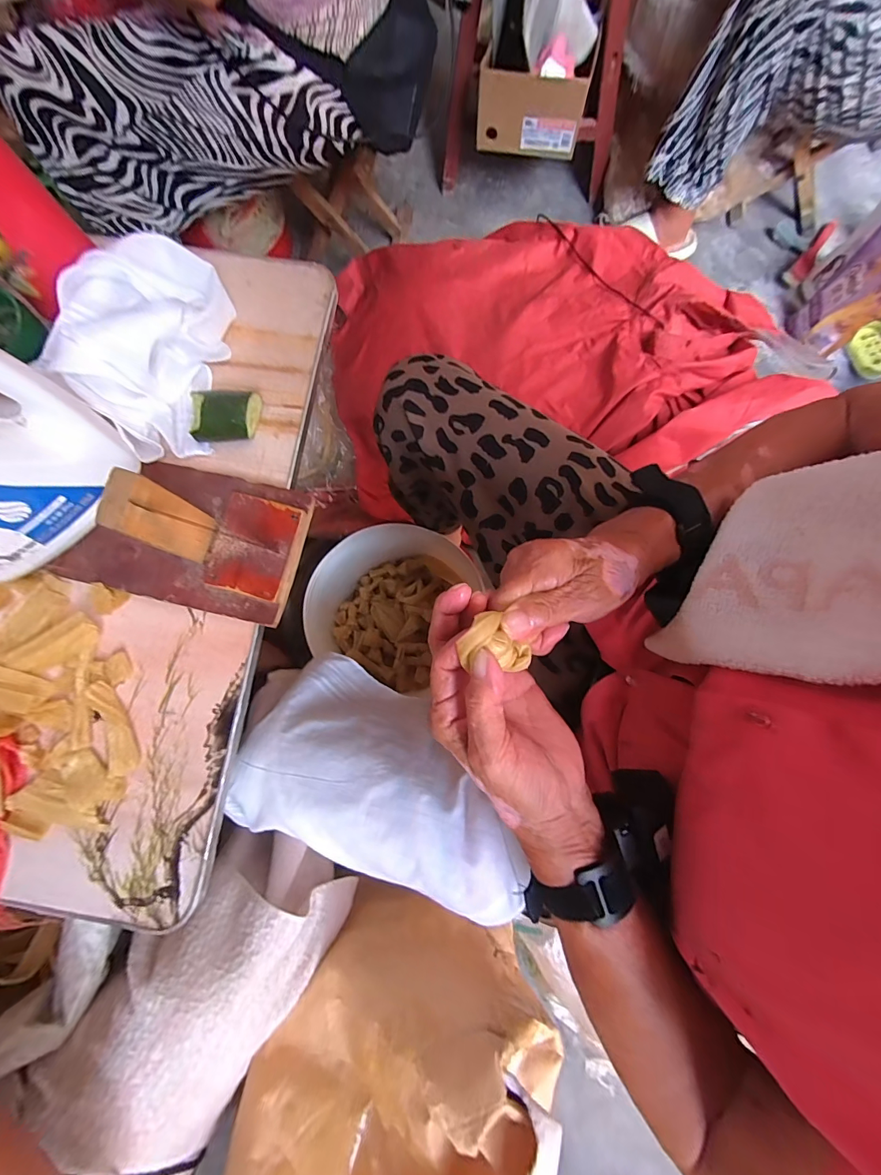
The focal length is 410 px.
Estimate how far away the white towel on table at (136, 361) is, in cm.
36.0
